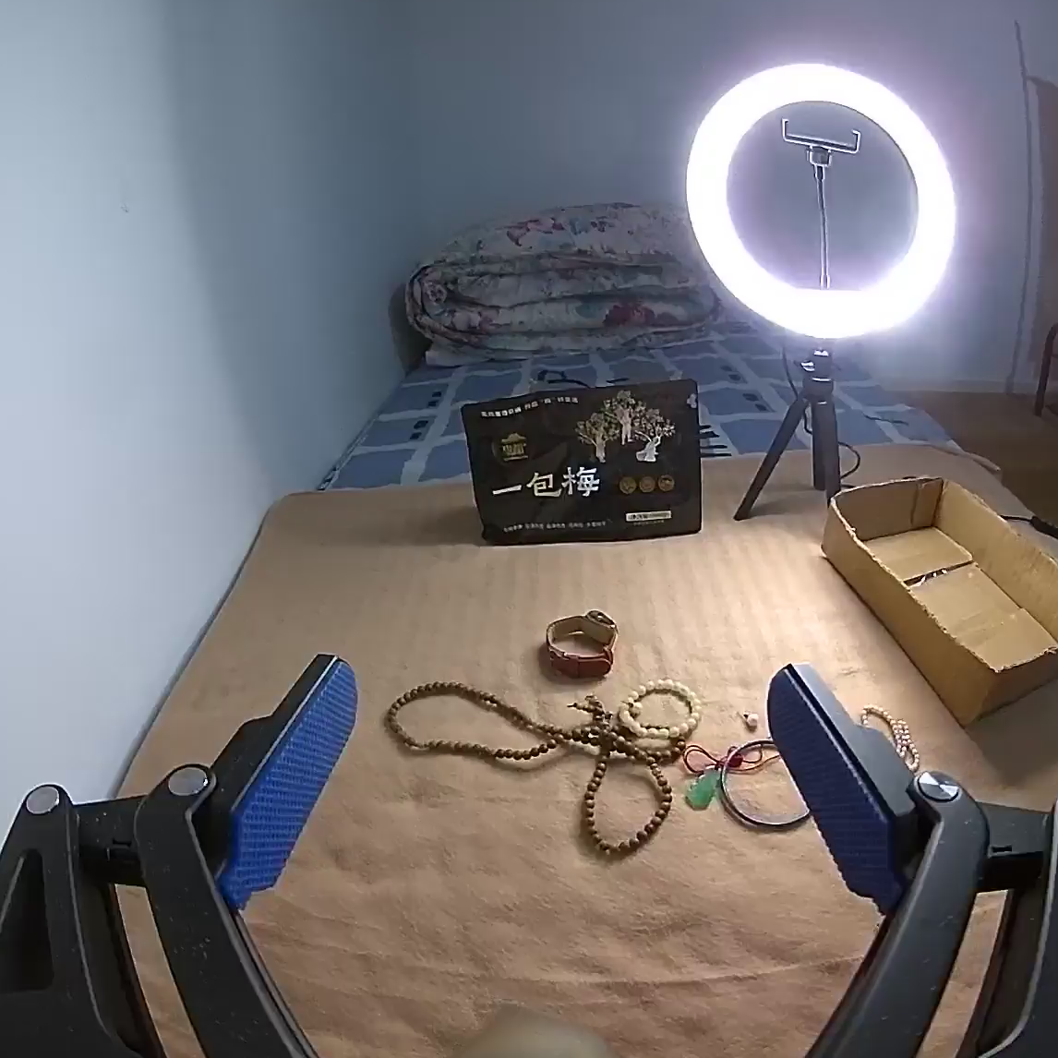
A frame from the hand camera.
If the ratio of the length of the red-strap watch to the length of the black snack bag seen at column 597, row 463 were reported as less than 1, would that be an error?
Answer: No
Holding which one near the lens would let the robot see less of the scene, the red-strap watch or the black snack bag seen at column 597, row 463?
Answer: The black snack bag
